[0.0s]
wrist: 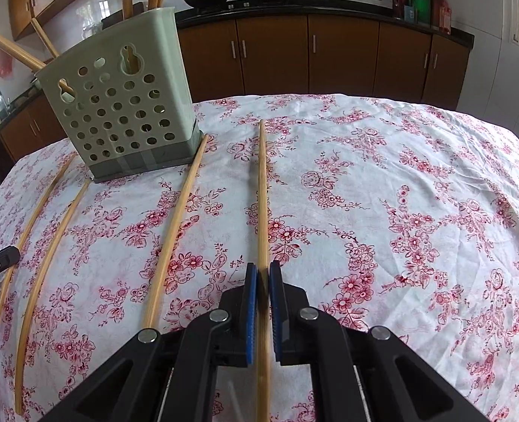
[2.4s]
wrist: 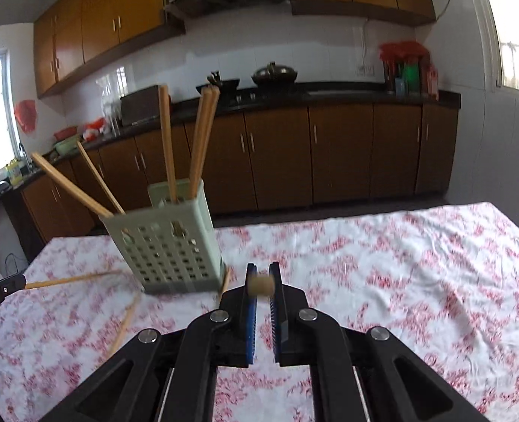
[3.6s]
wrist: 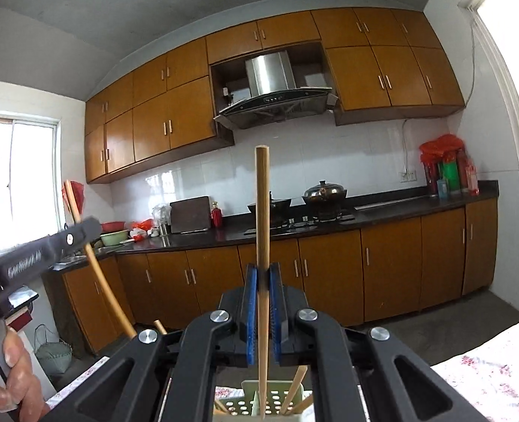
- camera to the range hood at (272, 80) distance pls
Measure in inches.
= 60.8
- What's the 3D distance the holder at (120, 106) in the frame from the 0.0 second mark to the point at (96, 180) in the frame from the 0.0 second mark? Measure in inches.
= 4.0
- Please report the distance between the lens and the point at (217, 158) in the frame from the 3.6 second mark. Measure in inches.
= 80.1
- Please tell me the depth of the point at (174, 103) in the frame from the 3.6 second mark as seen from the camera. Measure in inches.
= 65.9
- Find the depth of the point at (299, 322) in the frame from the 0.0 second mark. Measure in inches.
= 2.8
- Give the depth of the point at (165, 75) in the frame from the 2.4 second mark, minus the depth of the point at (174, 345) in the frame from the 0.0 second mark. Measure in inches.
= 62.1
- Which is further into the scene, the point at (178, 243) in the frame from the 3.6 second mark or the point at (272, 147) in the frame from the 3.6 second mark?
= point at (272, 147) in the frame from the 3.6 second mark
